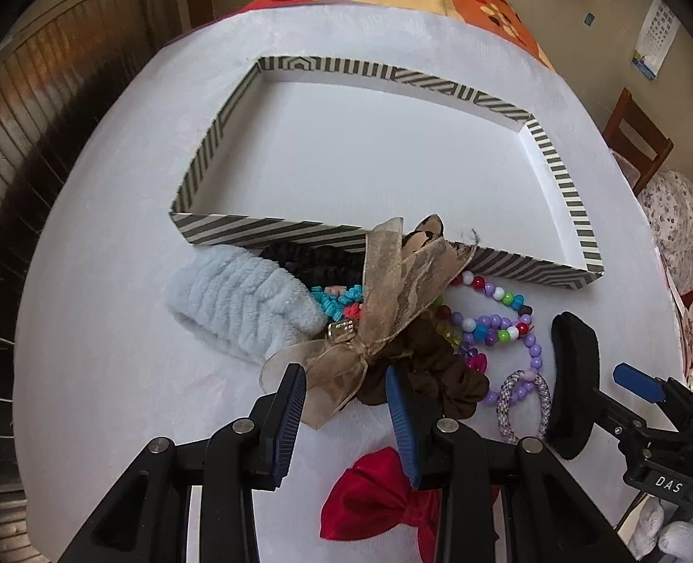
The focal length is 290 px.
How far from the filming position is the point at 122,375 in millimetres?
137

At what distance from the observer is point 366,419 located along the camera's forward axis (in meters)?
0.150

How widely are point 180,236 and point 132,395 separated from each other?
0.375ft

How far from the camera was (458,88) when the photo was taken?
0.838 ft

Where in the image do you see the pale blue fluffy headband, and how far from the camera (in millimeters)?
(239, 306), 130 millimeters

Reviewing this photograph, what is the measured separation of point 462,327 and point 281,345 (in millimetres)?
110

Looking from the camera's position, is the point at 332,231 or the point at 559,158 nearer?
the point at 332,231

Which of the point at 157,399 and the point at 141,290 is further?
the point at 141,290

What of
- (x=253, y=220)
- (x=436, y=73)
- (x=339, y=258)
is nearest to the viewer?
(x=253, y=220)

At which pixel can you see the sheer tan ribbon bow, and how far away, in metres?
(384, 306), 0.114 metres

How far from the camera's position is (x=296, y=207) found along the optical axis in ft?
0.646

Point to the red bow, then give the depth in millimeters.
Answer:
(374, 503), 118 millimeters

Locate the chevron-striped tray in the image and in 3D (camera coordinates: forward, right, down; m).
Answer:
(253, 227), at (0.155, -0.052, -0.031)

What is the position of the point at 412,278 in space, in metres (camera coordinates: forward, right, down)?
(0.110, 0.026, -0.001)

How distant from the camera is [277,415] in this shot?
8.2 centimetres

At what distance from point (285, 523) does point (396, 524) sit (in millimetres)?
64

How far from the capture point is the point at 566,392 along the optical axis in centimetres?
14.6

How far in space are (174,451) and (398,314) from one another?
0.096 m

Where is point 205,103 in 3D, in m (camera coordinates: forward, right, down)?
(0.242, -0.153, -0.197)

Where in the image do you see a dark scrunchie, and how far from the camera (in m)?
(313,259), 0.168 m

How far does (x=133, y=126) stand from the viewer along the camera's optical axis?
8.71 inches

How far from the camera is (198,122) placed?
0.228 m
